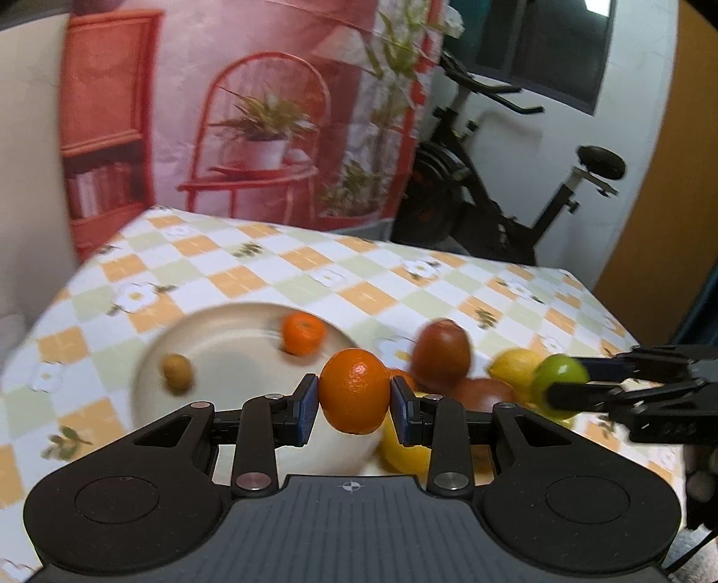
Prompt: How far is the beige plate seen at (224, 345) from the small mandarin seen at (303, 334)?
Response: 8 cm

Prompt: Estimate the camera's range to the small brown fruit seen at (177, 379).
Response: 23 cm

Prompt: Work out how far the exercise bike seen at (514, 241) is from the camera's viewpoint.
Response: 123 cm

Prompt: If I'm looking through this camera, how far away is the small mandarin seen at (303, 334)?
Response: 29 cm

